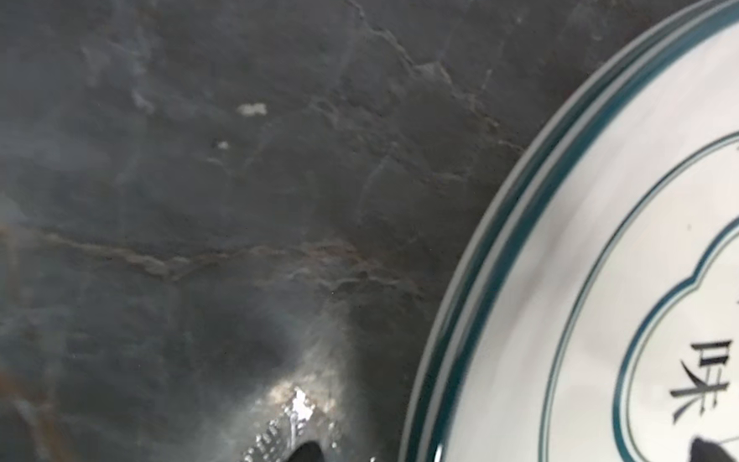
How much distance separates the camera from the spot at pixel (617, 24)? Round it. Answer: I'd estimate 12cm.
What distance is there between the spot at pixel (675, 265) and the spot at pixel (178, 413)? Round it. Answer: It's about 11cm.
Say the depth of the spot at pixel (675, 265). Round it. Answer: 13cm, roughly.
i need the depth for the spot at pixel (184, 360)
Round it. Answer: The spot at pixel (184, 360) sits about 12cm away.
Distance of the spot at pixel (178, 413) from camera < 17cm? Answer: Yep.
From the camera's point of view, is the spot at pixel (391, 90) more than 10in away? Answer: Nope.
